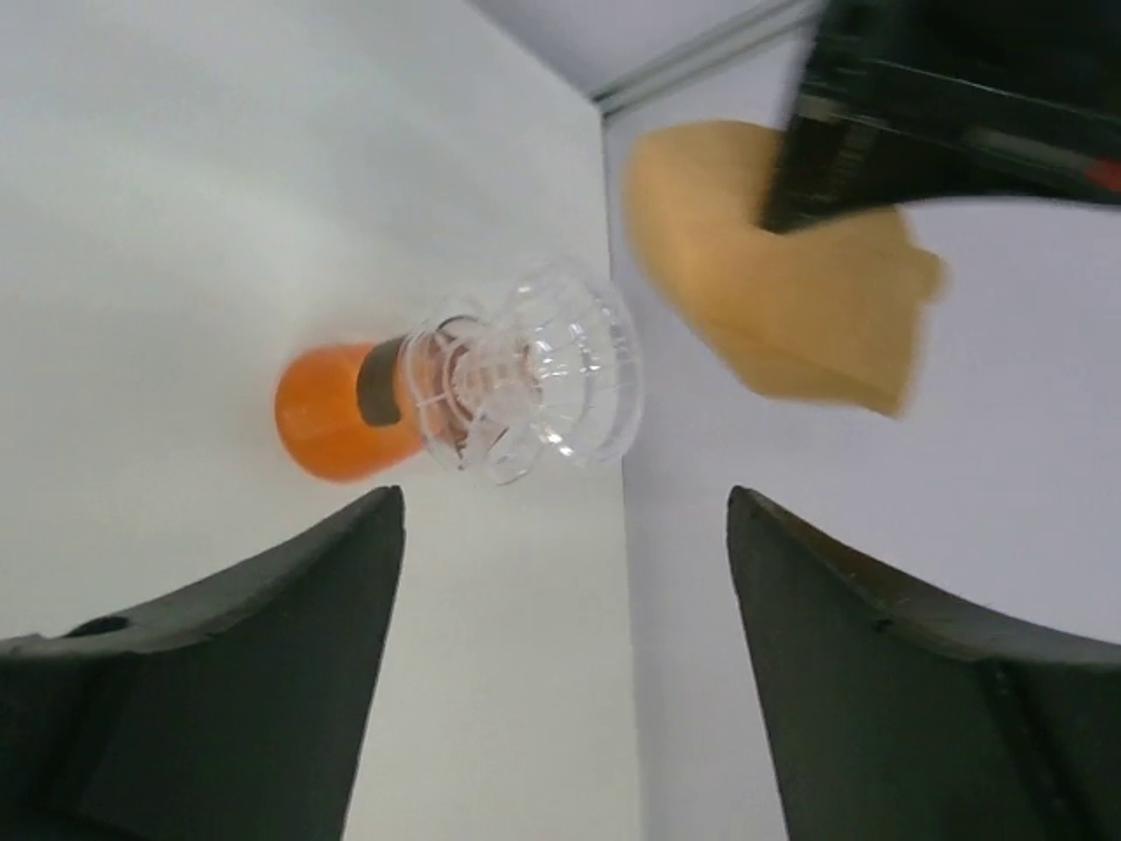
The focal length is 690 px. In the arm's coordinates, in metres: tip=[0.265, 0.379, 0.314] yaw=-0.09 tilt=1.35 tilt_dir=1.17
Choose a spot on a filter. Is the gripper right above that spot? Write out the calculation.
Filter: pixel (771, 282)
Going straight down, the gripper lands at: (64, 574)
Error right in the picture ~ 0.102 m
Error up in the picture ~ 0.094 m
Picture right, in the arm's axes = (cos(yaw), sin(yaw)) = (cos(-0.09), sin(-0.09)) = (0.996, -0.090)
Picture up, in the arm's axes = (-sin(yaw), cos(yaw)) = (0.090, 0.996)
Move = error right * picture right + error up * picture up = 0.102 * (0.996, -0.090) + 0.094 * (0.090, 0.996) = (0.110, 0.084) m
Target = tip + move = (0.265, 0.379) + (0.110, 0.084) = (0.375, 0.463) m
Length of the move = sqrt(0.110**2 + 0.084**2) = 0.138 m
Lined up (within 0.02 m)? 0.138 >= 0.02, so no
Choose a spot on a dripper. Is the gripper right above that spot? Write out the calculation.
Dripper: pixel (528, 372)
Going straight down, the gripper lands at: (64, 574)
Error right in the picture ~ 0.111 m
Error up in the picture ~ 0.091 m
Picture right, in the arm's axes = (cos(yaw), sin(yaw)) = (cos(-0.09), sin(-0.09)) = (0.996, -0.090)
Picture up, in the arm's axes = (-sin(yaw), cos(yaw)) = (0.090, 0.996)
Move = error right * picture right + error up * picture up = 0.111 * (0.996, -0.090) + 0.091 * (0.090, 0.996) = (0.119, 0.081) m
Target = tip + move = (0.265, 0.379) + (0.119, 0.081) = (0.384, 0.460) m
Length of the move = sqrt(0.119**2 + 0.081**2) = 0.144 m
Lined up (within 0.02 m)? 0.144 >= 0.02, so no
